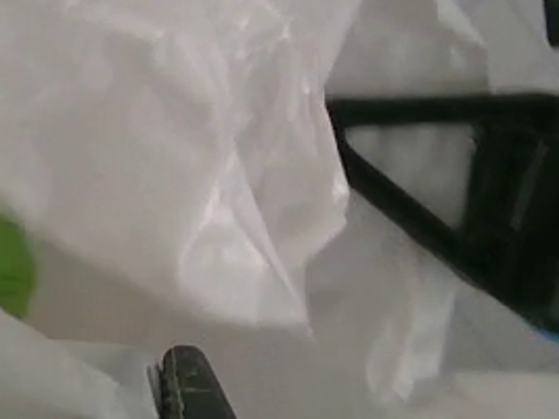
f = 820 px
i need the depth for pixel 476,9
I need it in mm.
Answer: 615
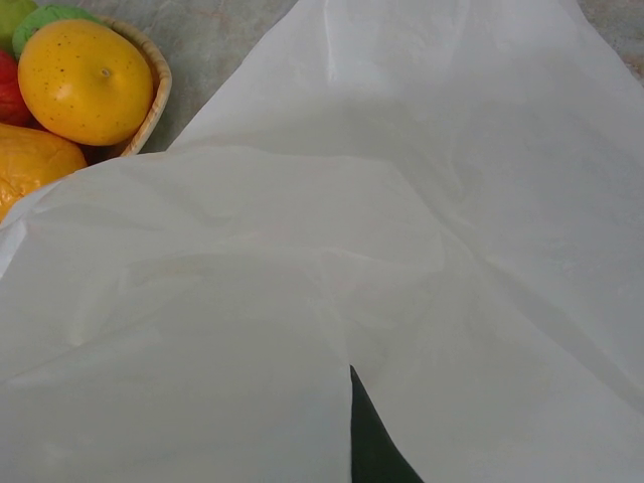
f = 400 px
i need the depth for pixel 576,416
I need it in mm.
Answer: 182
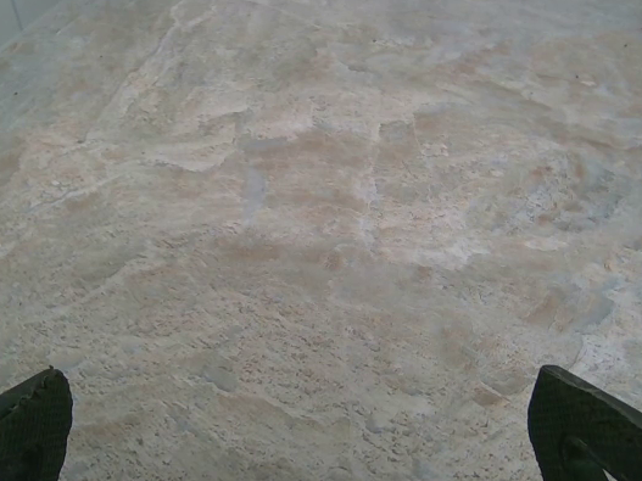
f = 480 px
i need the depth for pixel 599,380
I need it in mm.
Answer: 158
